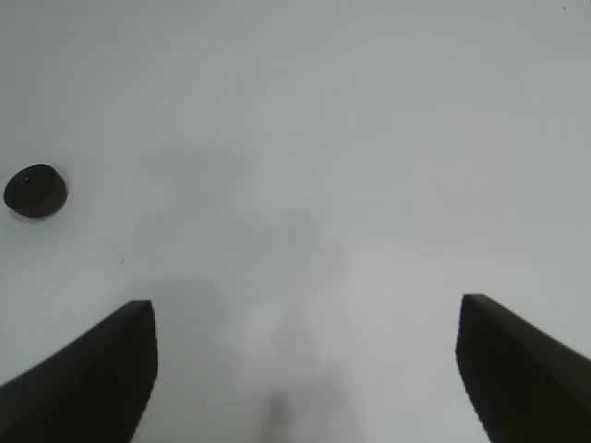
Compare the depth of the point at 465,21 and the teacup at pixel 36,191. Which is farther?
point at 465,21

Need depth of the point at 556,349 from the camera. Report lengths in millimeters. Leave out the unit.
90

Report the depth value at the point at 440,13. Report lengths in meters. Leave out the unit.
0.504

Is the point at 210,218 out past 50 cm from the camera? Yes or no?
No.

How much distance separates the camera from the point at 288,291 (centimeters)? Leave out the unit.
35.4

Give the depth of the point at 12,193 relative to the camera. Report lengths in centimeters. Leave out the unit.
38.6

